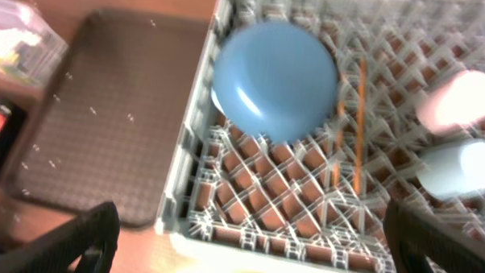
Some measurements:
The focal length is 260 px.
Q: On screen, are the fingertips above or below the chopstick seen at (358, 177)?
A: below
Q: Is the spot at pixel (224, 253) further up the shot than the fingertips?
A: no
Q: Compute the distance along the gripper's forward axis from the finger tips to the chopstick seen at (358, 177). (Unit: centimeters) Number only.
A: 26
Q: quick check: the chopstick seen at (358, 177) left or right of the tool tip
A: right
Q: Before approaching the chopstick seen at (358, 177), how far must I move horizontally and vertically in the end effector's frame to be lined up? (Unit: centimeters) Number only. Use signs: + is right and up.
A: (16, -17)
